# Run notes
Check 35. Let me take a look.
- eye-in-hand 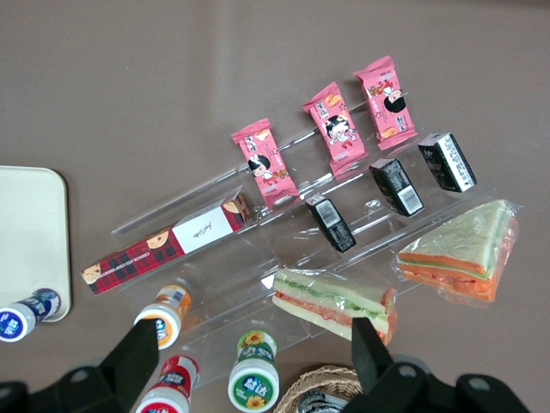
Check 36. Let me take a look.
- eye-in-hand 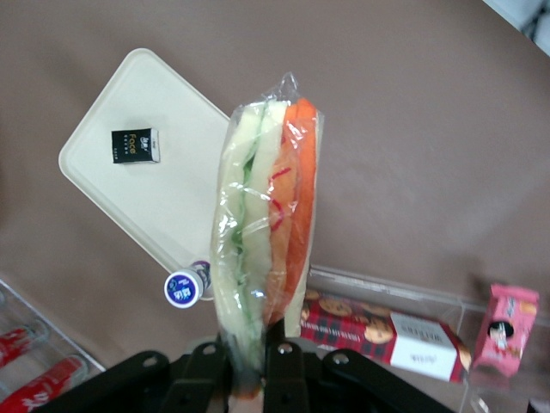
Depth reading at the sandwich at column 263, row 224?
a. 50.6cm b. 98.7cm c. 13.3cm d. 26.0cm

c

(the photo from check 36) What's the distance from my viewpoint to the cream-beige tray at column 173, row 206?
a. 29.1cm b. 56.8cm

b

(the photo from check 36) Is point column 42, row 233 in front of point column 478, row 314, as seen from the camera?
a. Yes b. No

b

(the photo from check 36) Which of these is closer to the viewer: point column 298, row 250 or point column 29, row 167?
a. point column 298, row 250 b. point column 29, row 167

a

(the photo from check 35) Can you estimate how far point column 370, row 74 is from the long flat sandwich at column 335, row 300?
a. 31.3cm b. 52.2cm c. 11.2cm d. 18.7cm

a

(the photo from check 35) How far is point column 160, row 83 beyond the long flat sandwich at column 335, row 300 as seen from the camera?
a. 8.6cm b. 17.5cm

b

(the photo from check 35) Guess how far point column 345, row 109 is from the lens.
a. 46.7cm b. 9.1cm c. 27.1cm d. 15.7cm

a

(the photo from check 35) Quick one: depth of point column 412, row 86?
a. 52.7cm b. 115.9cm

a

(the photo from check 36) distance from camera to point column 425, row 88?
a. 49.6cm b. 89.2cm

a

